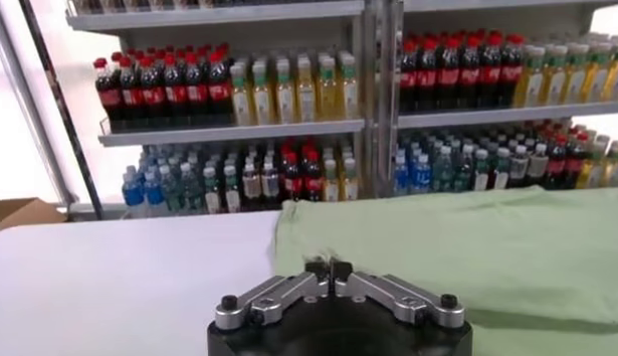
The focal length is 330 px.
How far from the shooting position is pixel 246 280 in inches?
13.14

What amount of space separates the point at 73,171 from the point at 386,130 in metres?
1.735

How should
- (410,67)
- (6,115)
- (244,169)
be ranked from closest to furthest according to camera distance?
(410,67) < (244,169) < (6,115)

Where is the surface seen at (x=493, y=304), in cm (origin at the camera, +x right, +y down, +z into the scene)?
(16.4, 11.2, 29.0)

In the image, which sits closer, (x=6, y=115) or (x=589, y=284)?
(x=589, y=284)

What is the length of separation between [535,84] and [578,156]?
330 millimetres

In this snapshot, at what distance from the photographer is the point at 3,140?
1.719 m

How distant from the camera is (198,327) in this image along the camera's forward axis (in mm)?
282

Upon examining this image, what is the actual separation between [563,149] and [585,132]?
0.545ft

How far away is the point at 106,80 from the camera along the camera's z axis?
105.4 centimetres

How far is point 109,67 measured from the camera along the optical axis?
3.511 feet

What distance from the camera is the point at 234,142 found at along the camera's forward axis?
1.378 metres

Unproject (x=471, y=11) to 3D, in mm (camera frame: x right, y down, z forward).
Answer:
(635, -647, 1302)

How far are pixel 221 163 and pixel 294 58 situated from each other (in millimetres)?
464

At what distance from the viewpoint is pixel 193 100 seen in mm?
1083

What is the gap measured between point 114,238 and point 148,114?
80.7 cm

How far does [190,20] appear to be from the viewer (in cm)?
99.7

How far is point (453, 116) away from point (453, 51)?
0.206 m

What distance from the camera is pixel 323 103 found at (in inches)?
43.95

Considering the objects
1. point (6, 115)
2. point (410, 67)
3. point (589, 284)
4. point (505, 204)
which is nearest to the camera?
point (589, 284)

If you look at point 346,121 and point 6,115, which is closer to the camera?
point 346,121

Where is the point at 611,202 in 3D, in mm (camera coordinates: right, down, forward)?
(396, 32, 431)

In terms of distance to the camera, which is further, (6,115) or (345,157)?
(6,115)
